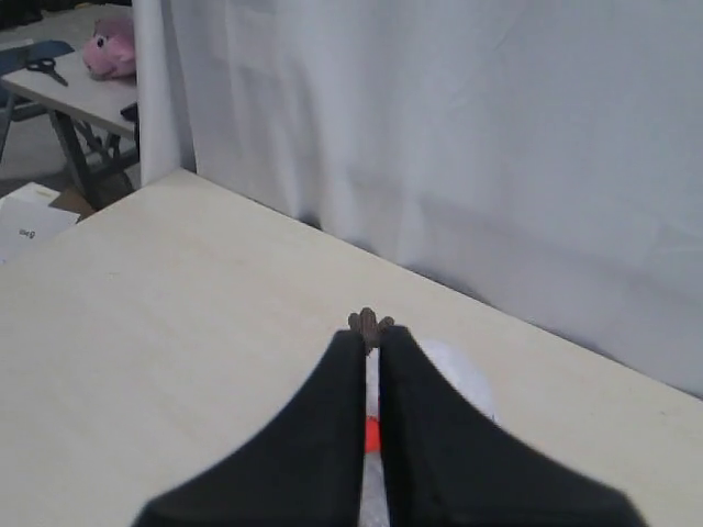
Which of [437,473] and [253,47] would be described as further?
[253,47]

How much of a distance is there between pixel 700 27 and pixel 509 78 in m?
0.158

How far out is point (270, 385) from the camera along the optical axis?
584mm

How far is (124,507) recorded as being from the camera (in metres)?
0.481

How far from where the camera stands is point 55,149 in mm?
2280

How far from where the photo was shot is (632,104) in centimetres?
48.5

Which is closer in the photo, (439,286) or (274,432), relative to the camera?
(274,432)

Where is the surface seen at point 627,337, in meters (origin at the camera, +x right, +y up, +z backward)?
(0.309, -0.107, -0.608)

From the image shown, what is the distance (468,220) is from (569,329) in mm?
177

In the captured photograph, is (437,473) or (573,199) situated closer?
(437,473)

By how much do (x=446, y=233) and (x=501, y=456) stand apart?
24.36 inches

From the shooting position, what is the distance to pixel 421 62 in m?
0.573

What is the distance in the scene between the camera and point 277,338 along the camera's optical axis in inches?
25.00

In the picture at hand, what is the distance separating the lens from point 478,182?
611 mm

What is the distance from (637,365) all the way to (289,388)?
393mm

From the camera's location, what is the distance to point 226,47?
693 millimetres

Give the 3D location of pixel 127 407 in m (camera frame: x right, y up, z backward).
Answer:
(-0.227, -0.170, -0.558)
